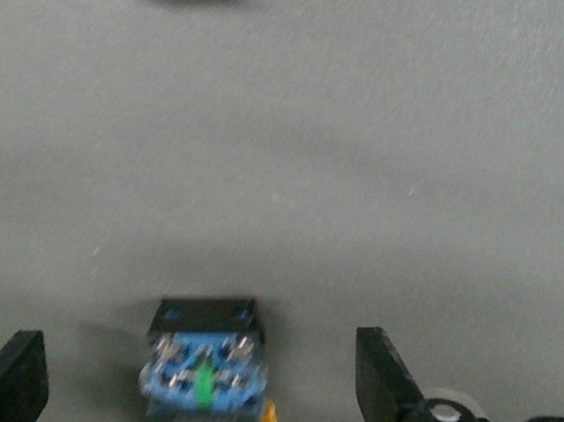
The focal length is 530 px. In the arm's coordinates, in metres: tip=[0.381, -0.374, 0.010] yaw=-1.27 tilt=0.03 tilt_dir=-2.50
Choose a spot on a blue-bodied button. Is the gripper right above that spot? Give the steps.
Blue-bodied button: at (202, 369)
Going straight down, the gripper lands at: (202, 364)
Error right in the picture ≈ 0.000 m
Error up in the picture ≈ 0.004 m
Picture right, in the arm's axes = (cos(yaw), sin(yaw)) = (cos(-1.27), sin(-1.27)) = (0.296, -0.955)
Picture up, in the arm's axes = (-sin(yaw), cos(yaw)) = (0.955, 0.296)
Move = error right × picture right + error up × picture up = 0.000 × (0.296, -0.955) + 0.004 × (0.955, 0.296) = (0.004, 0.001) m
Target = tip + move = (0.381, -0.374) + (0.004, 0.001) = (0.385, -0.373) m
Distance to move = √(0.004² + 0.001²) = 0.004 m
Lined up (within 0.02 m)? 0.004 < 0.02, so yes
